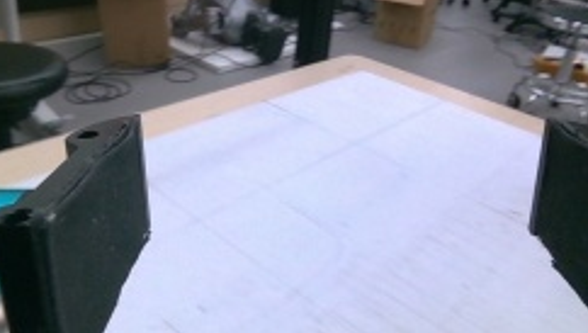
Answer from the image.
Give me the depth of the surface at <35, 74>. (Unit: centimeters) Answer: 112.6
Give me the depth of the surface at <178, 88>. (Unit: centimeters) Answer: 225.8
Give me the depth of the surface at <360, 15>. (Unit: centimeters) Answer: 367.4
